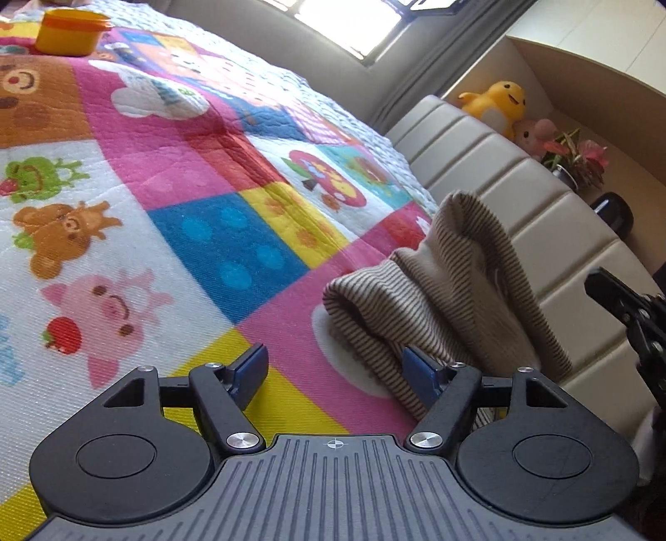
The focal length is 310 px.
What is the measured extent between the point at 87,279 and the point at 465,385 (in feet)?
0.528

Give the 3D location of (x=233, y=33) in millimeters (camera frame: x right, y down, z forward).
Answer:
(-608, -1469, 1407)

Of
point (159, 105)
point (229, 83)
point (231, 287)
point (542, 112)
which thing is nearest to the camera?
point (231, 287)

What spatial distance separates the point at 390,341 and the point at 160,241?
154mm

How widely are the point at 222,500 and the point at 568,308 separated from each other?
2.135 feet

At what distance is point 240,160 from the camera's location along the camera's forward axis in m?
0.280

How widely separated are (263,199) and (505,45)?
1493 millimetres

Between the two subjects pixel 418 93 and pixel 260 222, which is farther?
pixel 418 93

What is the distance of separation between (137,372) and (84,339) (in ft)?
0.151

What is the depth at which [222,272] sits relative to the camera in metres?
0.179

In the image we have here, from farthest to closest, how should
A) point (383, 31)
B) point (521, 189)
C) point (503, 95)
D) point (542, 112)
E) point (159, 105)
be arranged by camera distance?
1. point (383, 31)
2. point (542, 112)
3. point (503, 95)
4. point (521, 189)
5. point (159, 105)

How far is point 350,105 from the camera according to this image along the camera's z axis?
6.069ft

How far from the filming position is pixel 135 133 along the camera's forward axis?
0.202 meters

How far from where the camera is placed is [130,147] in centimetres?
19.1

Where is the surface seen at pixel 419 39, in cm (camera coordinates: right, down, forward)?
(56.0, -152.2, 154.3)

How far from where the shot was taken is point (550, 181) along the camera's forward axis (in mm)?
604

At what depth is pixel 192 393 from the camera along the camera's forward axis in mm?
79

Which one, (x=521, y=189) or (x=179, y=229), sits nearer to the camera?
(x=179, y=229)

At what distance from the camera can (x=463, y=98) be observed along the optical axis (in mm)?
1127

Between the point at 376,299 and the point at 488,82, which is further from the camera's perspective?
the point at 488,82

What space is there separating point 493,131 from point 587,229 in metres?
0.484

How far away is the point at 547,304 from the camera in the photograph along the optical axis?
1.705ft

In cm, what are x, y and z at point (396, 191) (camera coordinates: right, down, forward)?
(12.6, -16.7, 60.3)
